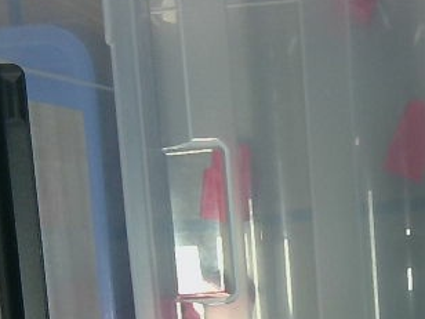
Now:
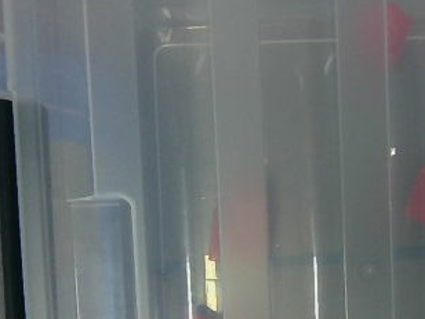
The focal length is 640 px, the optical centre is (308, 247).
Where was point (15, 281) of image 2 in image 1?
out of view
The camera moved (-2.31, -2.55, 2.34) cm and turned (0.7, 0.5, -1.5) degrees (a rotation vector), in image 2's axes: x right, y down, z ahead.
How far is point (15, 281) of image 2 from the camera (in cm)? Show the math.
In image 1: out of view, so can't triangulate
Depth: about 32.0 cm
